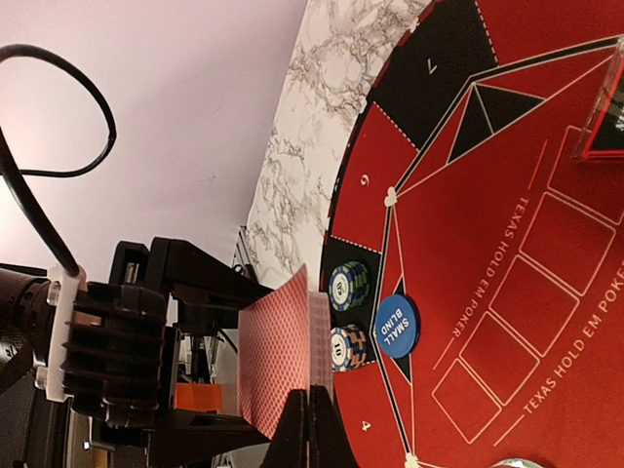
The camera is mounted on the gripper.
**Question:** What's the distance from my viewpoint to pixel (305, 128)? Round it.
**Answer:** 45 centimeters.

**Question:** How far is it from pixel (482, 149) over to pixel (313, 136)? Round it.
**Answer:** 27 centimeters.

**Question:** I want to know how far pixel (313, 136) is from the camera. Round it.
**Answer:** 42 centimeters.

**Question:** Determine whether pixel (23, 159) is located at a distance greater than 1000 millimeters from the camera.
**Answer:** No.

